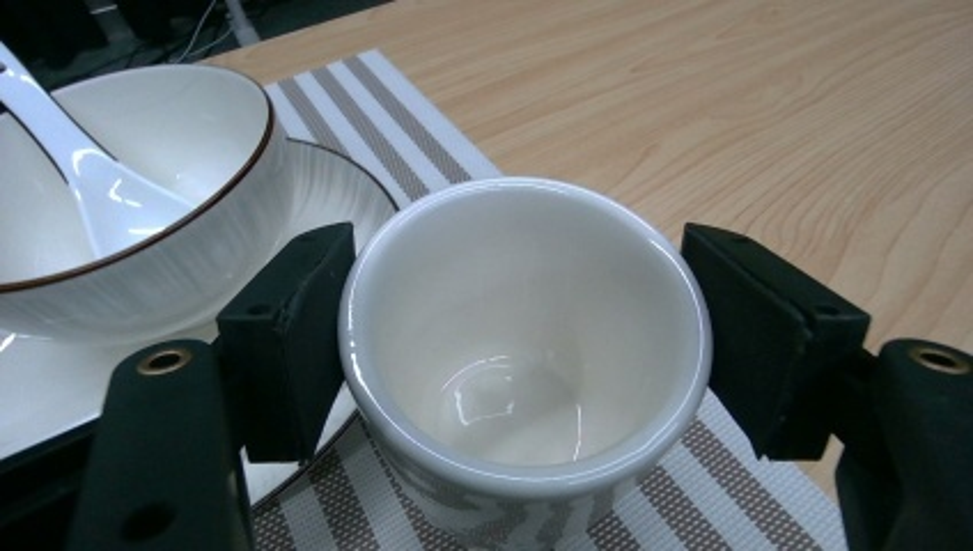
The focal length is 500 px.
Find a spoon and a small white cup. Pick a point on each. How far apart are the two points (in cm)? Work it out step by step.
Spoon: at (88, 173), depth ≈ 18.5 cm
Small white cup: at (522, 345), depth ≈ 13.7 cm
Gap in the image plane ≈ 16.9 cm
Depth gap = 18.5 - 13.7 = 4.8 cm
Distance = √(gap in the image plane² + depth gap²) = √(16.9² + 4.8²) = 17.6 cm
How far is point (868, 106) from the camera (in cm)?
28.4
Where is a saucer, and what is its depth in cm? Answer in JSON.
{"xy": [345, 191], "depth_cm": 22.1}
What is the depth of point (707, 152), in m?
0.26
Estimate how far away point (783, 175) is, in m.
0.25
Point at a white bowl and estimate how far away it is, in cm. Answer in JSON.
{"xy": [191, 134], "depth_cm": 20.4}
